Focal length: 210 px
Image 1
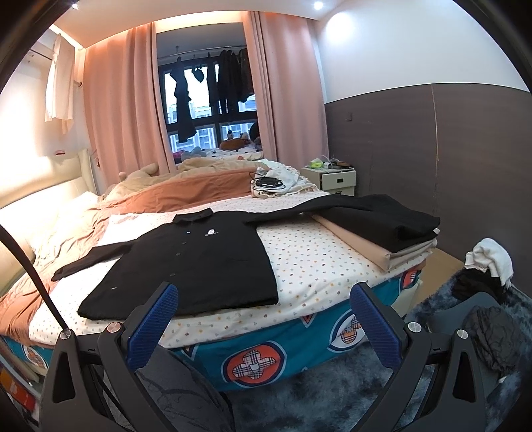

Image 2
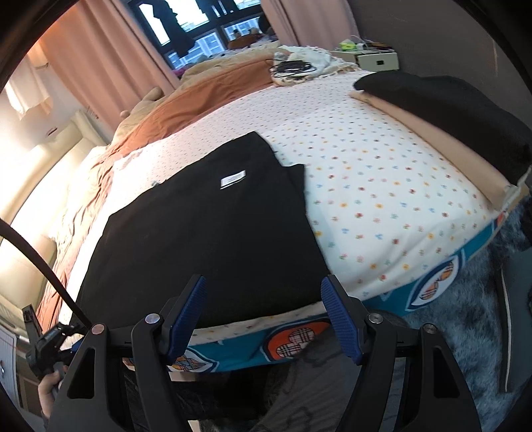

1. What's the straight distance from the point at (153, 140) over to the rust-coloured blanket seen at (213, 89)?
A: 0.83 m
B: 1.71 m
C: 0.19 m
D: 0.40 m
D: 0.40 m
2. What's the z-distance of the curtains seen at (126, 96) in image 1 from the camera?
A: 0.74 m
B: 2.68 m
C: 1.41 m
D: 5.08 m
C: 1.41 m
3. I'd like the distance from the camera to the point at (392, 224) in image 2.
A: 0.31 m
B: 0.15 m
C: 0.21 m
C: 0.21 m
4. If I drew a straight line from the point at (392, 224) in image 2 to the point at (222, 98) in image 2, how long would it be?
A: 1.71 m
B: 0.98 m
B: 0.98 m
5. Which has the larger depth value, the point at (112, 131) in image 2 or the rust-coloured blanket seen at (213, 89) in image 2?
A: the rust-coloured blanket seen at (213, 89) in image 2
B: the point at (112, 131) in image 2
B: the point at (112, 131) in image 2
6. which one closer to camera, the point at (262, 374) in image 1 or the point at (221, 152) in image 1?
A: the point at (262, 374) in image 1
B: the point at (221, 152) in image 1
A: the point at (262, 374) in image 1
